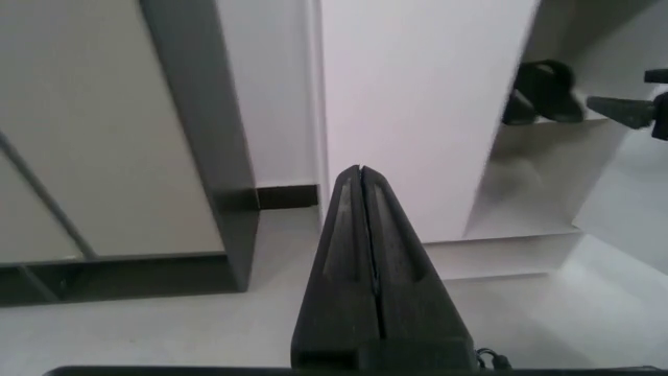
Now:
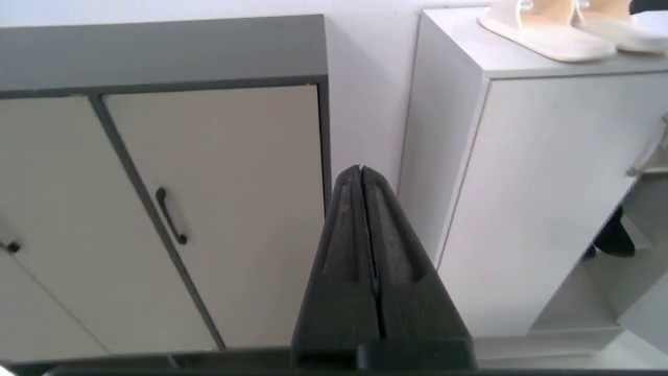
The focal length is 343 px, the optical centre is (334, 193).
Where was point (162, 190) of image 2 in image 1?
out of view
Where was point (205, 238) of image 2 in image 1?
[10, 78]
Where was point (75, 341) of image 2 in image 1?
out of view
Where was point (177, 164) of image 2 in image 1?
out of view
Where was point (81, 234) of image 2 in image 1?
out of view
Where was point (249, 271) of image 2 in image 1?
[87, 138]
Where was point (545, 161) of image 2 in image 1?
out of view
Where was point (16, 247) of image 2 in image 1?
out of view
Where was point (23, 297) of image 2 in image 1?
out of view
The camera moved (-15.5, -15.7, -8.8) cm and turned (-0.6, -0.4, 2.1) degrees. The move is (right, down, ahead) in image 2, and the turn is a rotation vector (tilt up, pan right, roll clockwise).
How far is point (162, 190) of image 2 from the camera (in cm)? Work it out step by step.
Match in image 1: out of view, so can't triangulate
Estimated depth ≈ 35.9 cm
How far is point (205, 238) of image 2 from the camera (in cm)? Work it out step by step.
Match in image 1: (10, 78)
Lens distortion: small
Corrected for the turn = (10, 78) rotated by (0.6, 0.4, -2.1) degrees = (9, 87)
Disparity in x = 9 − 205 = -196 px
Pixels from centre = 9 − 334 = -325 px
Depth = (focal length × move right − pixels from centre × move ahead) / disparity = (343 × (-15.5) − (-325) × (-8.8)) / (-196) = (-5316.5 − 2860) / (-196) = -8176.5 / (-196) = 41.7 cm
